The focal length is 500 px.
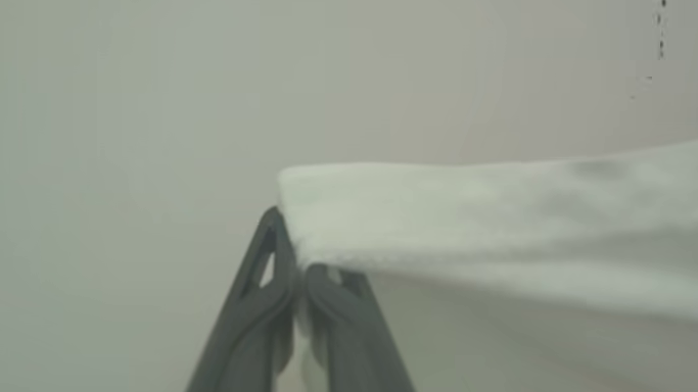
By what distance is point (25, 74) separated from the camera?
1.128 ft

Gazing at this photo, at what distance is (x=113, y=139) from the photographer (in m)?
0.378

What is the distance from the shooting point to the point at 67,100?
35.9cm

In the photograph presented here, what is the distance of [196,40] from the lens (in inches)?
15.08
